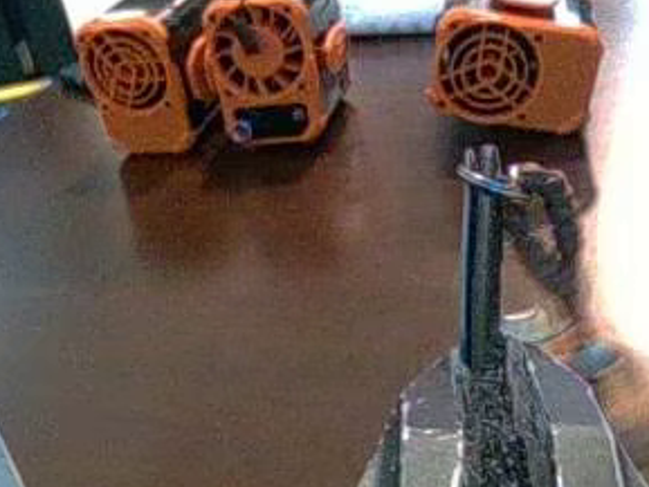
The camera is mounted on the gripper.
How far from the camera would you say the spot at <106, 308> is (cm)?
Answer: Depth: 37.2 cm.
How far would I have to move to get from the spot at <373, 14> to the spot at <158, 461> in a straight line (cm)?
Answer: Around 39.3 cm.
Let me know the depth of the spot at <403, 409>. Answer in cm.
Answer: The camera is 9.7 cm from the spot at <403, 409>.
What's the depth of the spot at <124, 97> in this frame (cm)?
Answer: Roughly 48.8 cm.
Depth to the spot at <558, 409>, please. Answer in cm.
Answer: I'd say 9.1 cm.
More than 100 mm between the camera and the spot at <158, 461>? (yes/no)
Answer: Yes.
